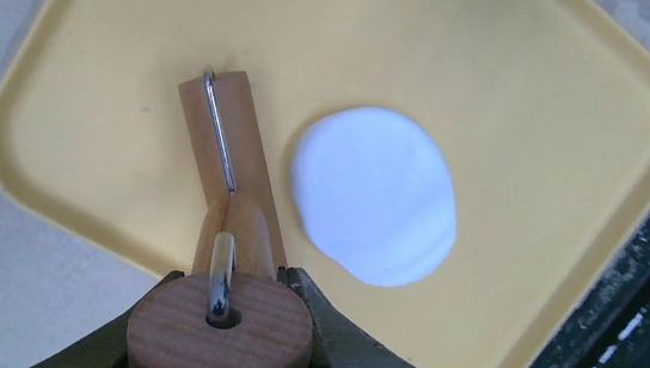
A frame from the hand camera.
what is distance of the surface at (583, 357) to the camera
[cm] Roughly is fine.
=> 34 centimetres
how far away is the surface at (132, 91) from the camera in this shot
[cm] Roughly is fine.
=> 22 centimetres
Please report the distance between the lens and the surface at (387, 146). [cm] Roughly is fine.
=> 25 centimetres
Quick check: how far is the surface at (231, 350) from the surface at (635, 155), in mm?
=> 295 millimetres
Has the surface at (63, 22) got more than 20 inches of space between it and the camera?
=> no
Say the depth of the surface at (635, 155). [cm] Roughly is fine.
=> 31 centimetres
